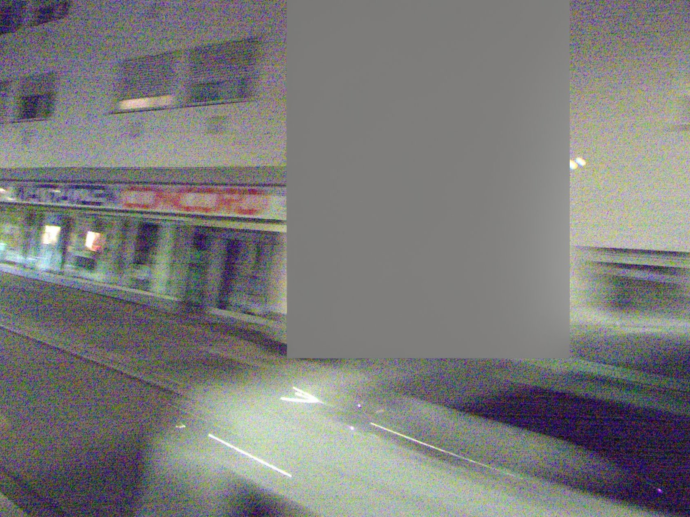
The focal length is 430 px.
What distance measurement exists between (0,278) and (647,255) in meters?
15.9

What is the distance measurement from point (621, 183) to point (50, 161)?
13.0 m

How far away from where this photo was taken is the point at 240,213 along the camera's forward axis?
1010 cm

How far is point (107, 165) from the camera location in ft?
33.9

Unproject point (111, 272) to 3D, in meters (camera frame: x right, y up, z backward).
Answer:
(-7.06, -0.40, -12.48)

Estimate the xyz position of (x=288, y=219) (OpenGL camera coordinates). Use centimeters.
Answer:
(-128, 83, -951)

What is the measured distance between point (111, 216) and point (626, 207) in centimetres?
1256

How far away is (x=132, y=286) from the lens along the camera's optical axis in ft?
38.8

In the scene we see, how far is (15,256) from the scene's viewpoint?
14.5 metres

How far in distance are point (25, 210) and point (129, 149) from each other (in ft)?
24.4

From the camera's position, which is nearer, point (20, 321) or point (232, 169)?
point (20, 321)

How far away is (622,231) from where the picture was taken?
526 cm

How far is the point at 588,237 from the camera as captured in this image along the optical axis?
5414 mm

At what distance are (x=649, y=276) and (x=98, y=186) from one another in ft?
43.6

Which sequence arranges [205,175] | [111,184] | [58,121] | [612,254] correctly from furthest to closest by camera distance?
1. [111,184]
2. [58,121]
3. [205,175]
4. [612,254]

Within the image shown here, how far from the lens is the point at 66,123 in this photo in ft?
37.0

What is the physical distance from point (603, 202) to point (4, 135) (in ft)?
51.0

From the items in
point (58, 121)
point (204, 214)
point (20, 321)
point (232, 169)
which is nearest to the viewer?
point (20, 321)

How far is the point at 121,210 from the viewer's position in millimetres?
11811

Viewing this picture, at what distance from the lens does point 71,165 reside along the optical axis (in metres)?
10.9

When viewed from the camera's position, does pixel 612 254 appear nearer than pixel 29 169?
Yes

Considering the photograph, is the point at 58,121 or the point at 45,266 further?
the point at 45,266

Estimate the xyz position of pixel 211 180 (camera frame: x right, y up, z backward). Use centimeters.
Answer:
(-323, 180, -1011)
